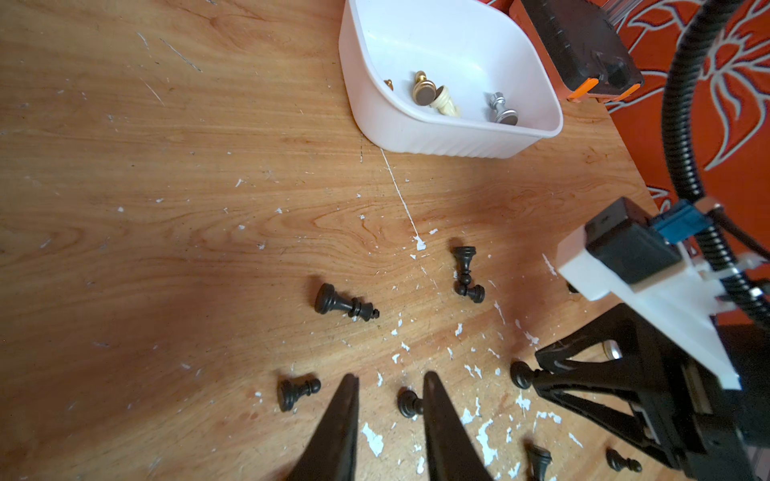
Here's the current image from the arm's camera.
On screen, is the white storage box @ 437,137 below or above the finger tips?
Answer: In the frame, the white storage box @ 437,137 is above the finger tips.
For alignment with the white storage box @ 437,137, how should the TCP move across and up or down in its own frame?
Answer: Move 4.3 centimetres right and 5.0 centimetres up.
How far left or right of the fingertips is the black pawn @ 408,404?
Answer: 1.3 centimetres right, roughly.
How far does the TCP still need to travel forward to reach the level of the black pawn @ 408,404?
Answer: 5.2 centimetres more.
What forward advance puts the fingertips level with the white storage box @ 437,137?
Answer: 18.8 centimetres.
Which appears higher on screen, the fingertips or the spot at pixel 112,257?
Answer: The spot at pixel 112,257 is higher in the picture.
